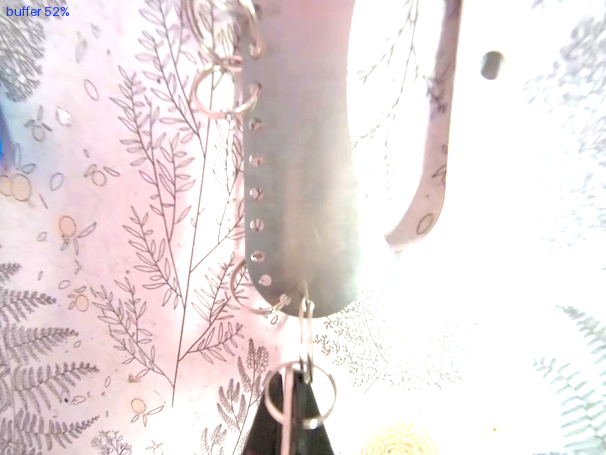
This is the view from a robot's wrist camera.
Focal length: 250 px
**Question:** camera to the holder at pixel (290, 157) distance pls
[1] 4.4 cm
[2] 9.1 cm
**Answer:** 2

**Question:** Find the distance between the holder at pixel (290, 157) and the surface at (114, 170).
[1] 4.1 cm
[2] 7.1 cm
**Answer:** 2

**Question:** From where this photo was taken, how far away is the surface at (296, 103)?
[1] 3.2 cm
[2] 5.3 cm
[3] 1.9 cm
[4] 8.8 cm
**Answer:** 4

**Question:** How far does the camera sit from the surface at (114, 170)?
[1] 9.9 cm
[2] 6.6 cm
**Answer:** 1

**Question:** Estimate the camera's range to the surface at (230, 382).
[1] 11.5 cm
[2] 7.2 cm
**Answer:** 1

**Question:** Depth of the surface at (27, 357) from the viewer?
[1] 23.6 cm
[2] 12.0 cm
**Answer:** 2

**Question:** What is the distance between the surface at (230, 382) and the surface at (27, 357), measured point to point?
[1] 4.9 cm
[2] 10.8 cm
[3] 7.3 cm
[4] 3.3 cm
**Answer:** 2

